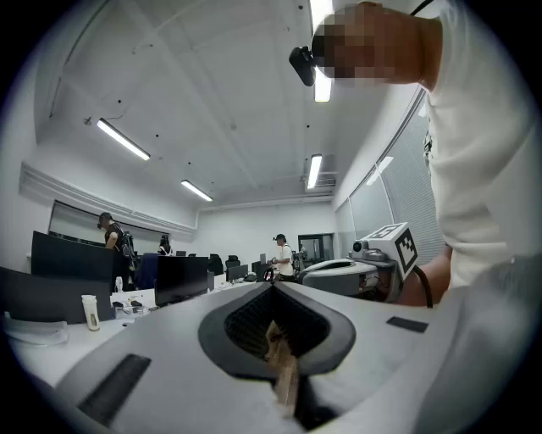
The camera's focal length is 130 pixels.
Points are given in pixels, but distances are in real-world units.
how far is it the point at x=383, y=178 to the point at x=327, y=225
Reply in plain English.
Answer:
2.66 m
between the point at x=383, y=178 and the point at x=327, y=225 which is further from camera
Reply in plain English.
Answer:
The point at x=327, y=225.
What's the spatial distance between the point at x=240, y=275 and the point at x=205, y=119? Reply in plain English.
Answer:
Roughly 3.00 m in a straight line.
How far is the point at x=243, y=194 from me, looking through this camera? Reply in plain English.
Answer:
It's 4.67 m away.
